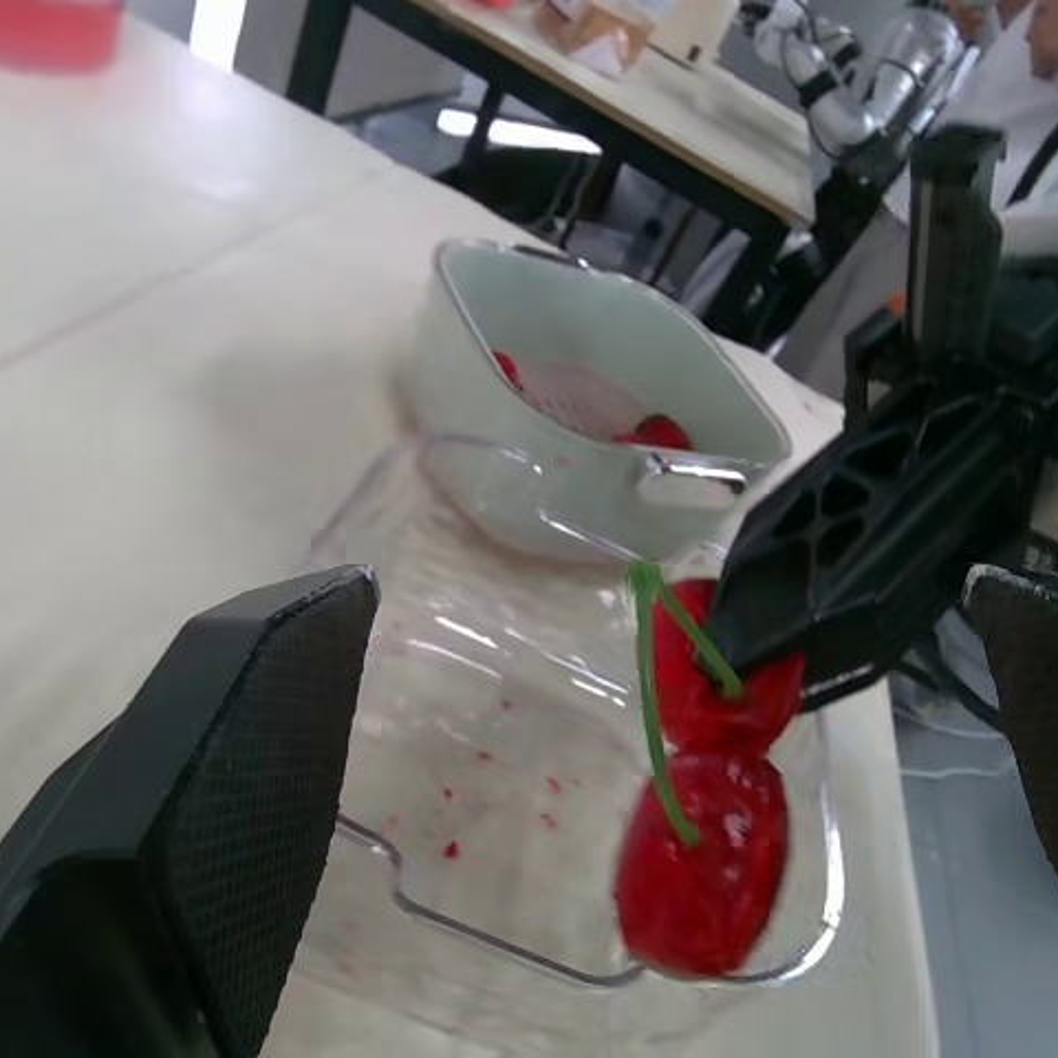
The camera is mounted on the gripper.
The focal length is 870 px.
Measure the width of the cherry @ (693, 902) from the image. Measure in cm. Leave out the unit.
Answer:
2
